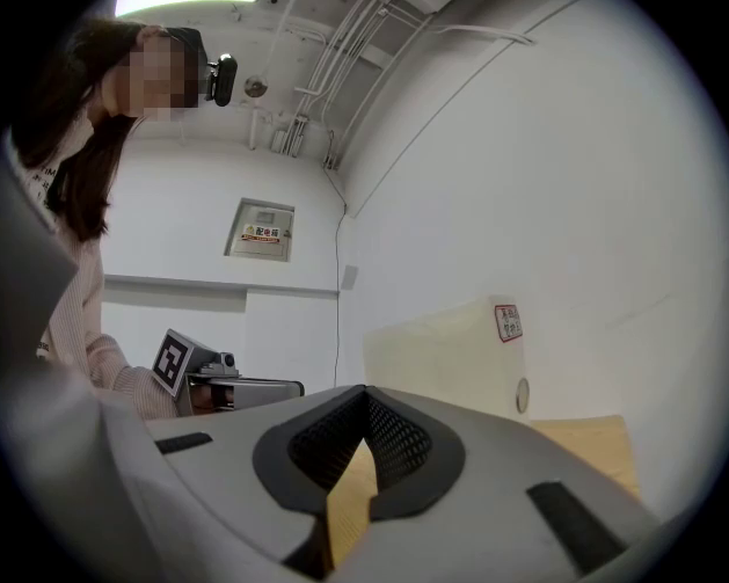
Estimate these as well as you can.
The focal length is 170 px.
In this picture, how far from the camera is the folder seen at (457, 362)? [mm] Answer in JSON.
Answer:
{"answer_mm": 136}
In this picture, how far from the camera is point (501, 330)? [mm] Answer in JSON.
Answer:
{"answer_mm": 111}
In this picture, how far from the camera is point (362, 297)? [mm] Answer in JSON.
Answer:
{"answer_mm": 1232}
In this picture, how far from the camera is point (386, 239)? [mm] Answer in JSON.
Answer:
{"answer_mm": 1041}
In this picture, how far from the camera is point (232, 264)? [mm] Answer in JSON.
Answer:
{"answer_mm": 1009}
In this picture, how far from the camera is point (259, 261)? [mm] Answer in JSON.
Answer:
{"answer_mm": 1104}
